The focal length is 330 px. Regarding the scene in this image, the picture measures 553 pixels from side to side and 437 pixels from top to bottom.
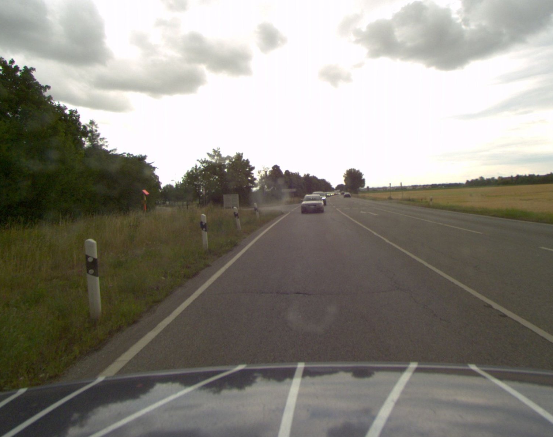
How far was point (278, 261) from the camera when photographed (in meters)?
8.36

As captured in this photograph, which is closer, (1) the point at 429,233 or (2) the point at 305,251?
(2) the point at 305,251

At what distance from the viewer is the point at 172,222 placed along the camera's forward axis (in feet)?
58.5

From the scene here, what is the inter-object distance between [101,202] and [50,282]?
52.7 feet

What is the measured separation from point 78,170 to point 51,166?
340 centimetres

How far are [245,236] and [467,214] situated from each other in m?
14.5

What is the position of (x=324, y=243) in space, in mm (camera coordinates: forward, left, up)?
(10614, -1615, -781)

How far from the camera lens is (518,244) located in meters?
9.28

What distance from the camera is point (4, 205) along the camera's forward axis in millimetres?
15045

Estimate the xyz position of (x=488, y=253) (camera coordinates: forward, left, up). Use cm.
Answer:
(801, -537, -89)

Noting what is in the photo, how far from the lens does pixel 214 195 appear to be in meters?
57.4

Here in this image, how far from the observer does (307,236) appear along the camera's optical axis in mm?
12501

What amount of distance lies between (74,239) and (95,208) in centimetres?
1029

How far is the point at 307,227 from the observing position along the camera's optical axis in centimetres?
1559

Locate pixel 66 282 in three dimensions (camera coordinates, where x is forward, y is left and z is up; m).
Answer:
(7.30, 4.23, -1.29)

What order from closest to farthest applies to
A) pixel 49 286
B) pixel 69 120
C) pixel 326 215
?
1. pixel 49 286
2. pixel 326 215
3. pixel 69 120

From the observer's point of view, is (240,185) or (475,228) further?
(240,185)

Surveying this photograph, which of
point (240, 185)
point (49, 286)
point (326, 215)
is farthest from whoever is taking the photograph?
point (240, 185)

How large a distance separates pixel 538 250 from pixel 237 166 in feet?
161

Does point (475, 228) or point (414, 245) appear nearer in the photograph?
point (414, 245)

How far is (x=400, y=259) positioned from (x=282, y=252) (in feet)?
10.5

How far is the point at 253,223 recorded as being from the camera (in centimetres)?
1733

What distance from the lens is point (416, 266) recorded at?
7.07 m
